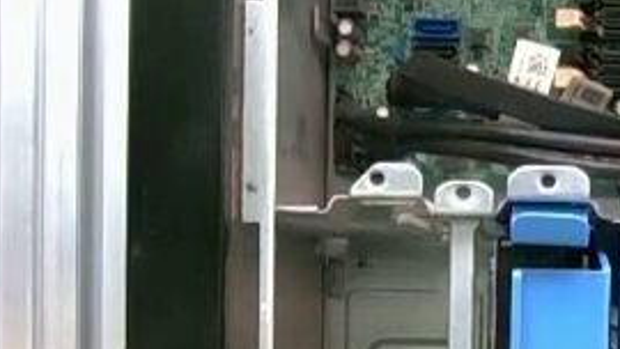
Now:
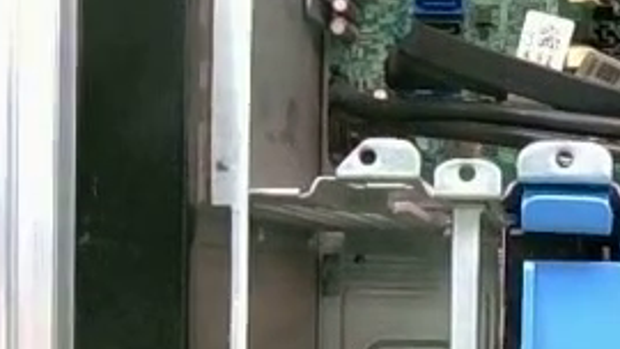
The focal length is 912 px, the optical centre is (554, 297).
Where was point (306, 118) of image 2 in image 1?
[314, 133]
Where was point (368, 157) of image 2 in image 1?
[377, 178]
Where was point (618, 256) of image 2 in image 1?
[596, 264]
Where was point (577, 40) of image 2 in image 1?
[564, 62]
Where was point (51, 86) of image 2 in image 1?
[75, 101]
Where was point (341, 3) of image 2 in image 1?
[346, 27]
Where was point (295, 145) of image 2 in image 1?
[304, 158]
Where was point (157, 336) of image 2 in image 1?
[197, 335]
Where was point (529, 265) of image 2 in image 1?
[517, 272]
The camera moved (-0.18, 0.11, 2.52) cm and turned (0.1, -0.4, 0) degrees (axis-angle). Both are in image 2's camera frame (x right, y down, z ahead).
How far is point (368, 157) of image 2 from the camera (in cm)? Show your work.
Match in image 1: (377, 178)
Lens distortion: small
With the camera's turn undone = (377, 178) rotated by (-0.1, 0.4, 0) degrees = (384, 180)
Disparity in y = 180 − 157 = 23 px
Pixels from centre = 180 − 297 = -117 px
Depth = (focal length × move down − pixels from centre × move ahead) ÷ disparity = (912 × 0.11 − (-117) × 2.52) ÷ 23 = (100.32 − (-294.84)) ÷ 23 = 395.16 ÷ 23 = 17.2 cm
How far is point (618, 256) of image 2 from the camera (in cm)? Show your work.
Match in image 1: (596, 264)
Lens distortion: small
With the camera's turn undone = (596, 264) rotated by (-0.1, 0.4, 0) degrees = (602, 266)
Disparity in x = 602 − 618 = -16 px
Pixels from centre = 602 − 554 = 48 px
Depth = (focal length × move right − pixels from centre × move ahead) ÷ disparity = (912 × (-0.18) − 48 × 2.52) ÷ (-16) = (-164.16 − 120.96) ÷ (-16) = -285.12 ÷ (-16) = 17.8 cm
